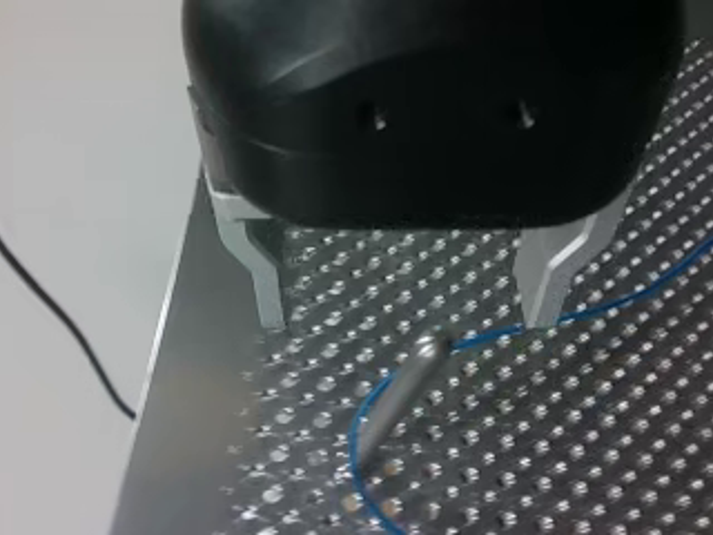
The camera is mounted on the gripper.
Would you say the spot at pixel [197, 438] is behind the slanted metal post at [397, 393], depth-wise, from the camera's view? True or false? true
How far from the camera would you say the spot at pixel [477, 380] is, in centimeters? approximately 38.4cm
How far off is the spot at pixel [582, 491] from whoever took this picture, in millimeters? approximately 362mm
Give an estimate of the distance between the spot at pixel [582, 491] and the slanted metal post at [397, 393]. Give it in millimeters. approximately 176mm
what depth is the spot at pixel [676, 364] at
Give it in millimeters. approximately 410mm
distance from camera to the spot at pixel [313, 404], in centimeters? approximately 36.1cm
